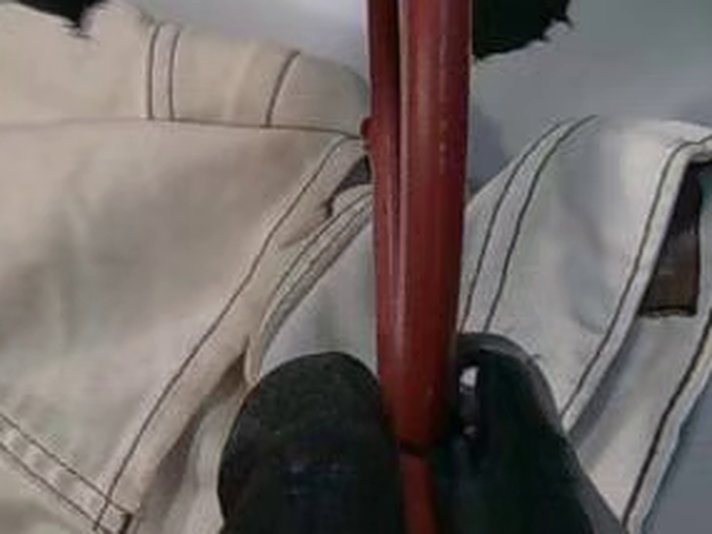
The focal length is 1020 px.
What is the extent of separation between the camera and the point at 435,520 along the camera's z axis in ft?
0.24

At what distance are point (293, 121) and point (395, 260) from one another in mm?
182

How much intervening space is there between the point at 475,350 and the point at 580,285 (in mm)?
119

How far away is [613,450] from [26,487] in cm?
14.0

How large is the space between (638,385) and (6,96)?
0.20 metres

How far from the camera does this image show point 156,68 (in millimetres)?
284

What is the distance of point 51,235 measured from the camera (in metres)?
0.24

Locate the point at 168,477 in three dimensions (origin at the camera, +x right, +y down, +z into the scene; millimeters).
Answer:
(-46, 52, 249)

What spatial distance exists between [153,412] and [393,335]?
0.576 feet

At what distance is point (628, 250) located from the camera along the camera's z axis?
0.20 m

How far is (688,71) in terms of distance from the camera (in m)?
0.23

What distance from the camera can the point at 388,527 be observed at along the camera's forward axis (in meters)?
0.07

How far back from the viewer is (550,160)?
0.21 metres

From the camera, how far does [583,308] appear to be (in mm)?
198

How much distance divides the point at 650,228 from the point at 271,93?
0.11 metres

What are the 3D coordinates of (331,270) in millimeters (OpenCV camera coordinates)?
(-5, 1, 224)

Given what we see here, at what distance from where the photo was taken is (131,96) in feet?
0.93

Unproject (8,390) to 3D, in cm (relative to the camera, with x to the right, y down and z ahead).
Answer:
(-8.4, 3.0, 24.4)
